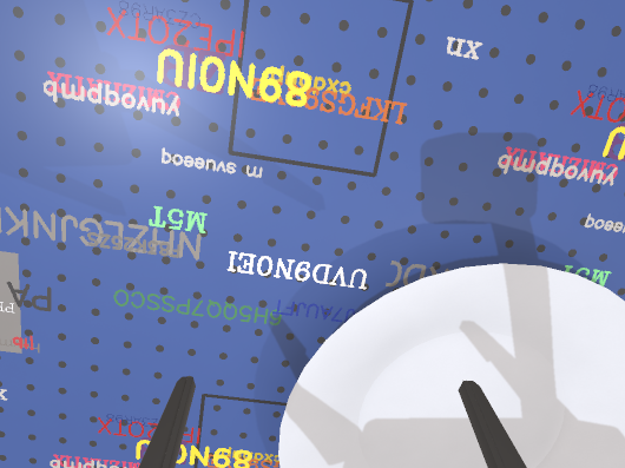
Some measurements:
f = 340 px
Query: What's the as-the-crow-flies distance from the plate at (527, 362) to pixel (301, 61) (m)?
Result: roughly 0.186 m
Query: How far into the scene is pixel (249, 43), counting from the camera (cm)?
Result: roughly 13.6 cm
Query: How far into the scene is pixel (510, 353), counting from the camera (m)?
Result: roughly 0.185 m
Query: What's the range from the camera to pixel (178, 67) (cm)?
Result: roughly 13.6 cm
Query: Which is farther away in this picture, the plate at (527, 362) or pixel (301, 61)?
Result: the plate at (527, 362)
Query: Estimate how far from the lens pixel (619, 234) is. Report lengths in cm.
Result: roughly 17.4 cm
